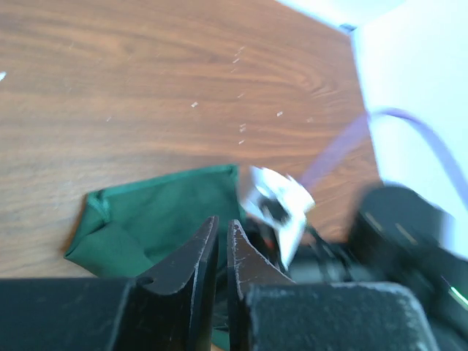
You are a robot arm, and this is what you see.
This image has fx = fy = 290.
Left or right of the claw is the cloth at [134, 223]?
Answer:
Left
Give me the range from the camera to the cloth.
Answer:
About 29.2 cm
